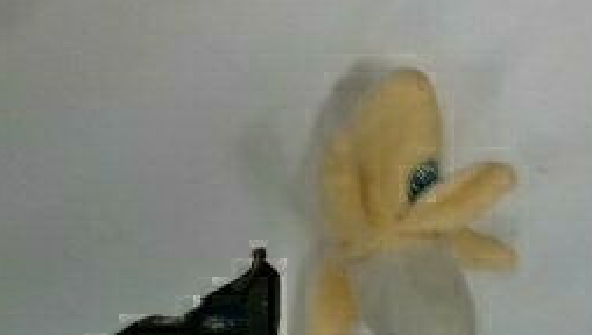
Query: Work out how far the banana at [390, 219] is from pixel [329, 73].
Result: Approximately 7.0 cm.
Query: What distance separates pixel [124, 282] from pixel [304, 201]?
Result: Around 8.4 cm, point to point.
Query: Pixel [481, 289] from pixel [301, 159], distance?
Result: Somewhere around 9.2 cm.
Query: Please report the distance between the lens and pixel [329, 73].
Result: About 30.4 cm.
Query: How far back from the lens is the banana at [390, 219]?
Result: I'd say 27.4 cm.
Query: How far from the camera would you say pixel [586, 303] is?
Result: Maybe 29.4 cm.
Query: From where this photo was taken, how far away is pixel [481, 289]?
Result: Roughly 29.8 cm.
